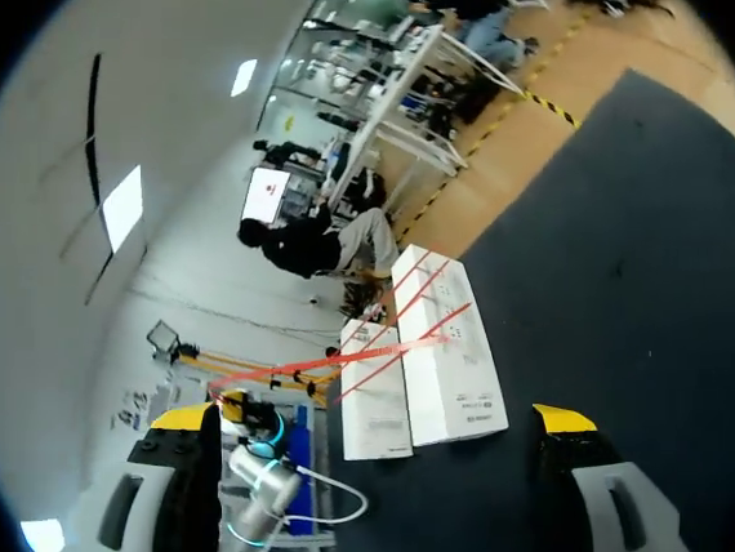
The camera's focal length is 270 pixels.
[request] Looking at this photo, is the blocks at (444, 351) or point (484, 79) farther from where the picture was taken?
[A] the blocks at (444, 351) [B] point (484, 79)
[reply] [B] point (484, 79)
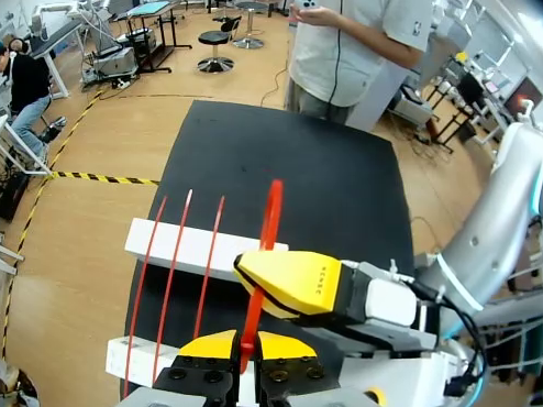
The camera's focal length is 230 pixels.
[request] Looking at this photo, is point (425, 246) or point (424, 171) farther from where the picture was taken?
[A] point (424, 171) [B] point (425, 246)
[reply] [A] point (424, 171)
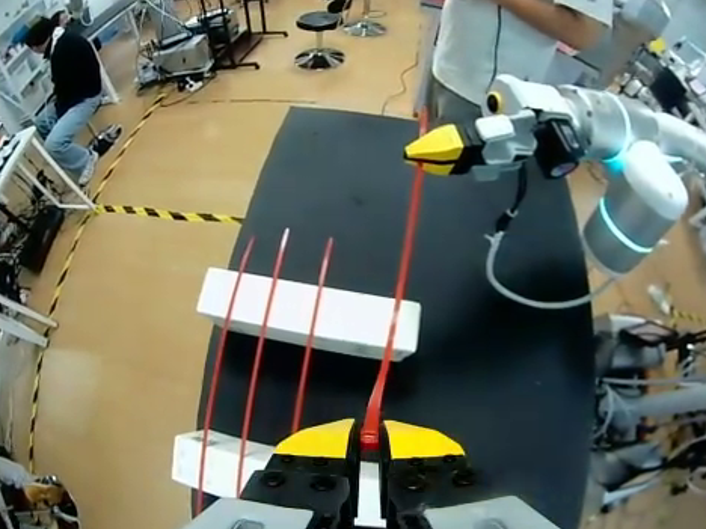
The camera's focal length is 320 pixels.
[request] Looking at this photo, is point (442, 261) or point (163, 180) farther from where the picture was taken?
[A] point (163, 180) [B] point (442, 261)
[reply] [A] point (163, 180)
